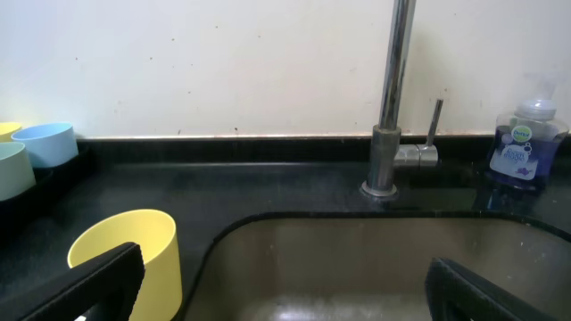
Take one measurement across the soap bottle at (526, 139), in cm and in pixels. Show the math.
True size: about 16.7 cm
Edge pixels: (507, 184), (552, 78)
Size in pixels = sqrt((552 - 507)^2 + (184 - 78)^2) = 115 px
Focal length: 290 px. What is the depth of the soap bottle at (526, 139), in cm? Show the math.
Distance = focal length * true size / size in pixels = 290 * 16.7 / 115 = 42.1 cm
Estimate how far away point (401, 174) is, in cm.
49.6
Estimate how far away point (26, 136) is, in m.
0.464
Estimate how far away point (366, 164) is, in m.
0.531
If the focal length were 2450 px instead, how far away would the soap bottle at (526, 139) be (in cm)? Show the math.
Distance = focal length * true size / size in pixels = 2450 * 16.7 / 115 = 355.8 cm
